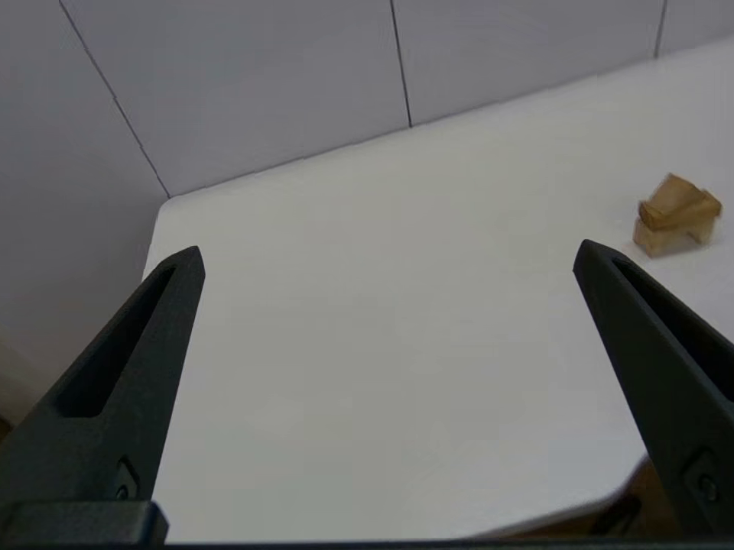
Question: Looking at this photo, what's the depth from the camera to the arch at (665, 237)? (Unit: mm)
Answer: 465

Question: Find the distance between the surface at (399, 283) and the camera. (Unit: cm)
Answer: 52.7

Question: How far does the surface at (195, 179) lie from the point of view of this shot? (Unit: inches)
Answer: 30.0

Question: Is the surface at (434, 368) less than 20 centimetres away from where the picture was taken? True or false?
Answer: false

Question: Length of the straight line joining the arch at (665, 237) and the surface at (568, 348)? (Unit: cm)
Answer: 15.1

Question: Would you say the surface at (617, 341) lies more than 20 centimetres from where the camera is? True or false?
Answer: false

